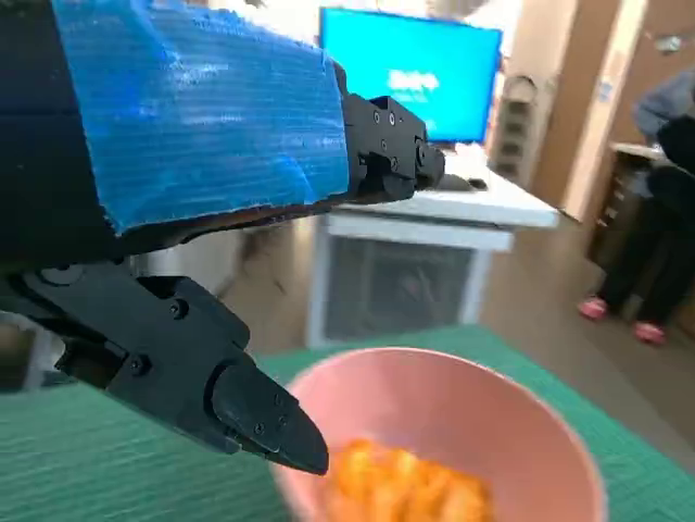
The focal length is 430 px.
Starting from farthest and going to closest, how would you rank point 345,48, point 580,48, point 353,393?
point 580,48
point 345,48
point 353,393

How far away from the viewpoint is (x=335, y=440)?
31.4 cm

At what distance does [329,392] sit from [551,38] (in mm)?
5535

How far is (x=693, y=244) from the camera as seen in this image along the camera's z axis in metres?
1.964

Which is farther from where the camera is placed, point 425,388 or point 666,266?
point 666,266

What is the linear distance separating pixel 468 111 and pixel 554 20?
14.124ft

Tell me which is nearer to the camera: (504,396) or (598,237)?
(504,396)

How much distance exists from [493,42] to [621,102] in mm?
2675

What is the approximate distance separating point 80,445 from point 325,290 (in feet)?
3.530

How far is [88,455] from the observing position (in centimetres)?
33.9

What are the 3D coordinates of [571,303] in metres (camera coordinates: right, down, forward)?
(1.345, 0.240, 2.524)

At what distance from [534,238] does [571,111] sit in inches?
58.03

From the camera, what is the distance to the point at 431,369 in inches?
14.21

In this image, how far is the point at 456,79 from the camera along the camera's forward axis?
130.8 cm

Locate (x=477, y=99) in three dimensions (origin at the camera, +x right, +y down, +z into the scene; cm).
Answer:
(41.5, -51.9, 134.1)

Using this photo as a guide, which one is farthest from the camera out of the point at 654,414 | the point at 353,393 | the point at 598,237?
the point at 598,237

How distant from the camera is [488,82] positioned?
4.340 feet

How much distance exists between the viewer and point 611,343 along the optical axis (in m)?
2.133

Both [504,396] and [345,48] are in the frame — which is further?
[345,48]

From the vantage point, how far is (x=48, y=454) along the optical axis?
337 mm

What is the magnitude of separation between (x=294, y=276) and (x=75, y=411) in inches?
77.47

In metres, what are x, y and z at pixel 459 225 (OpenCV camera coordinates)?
(0.330, -0.110, 1.237)

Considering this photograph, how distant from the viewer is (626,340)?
2166 millimetres
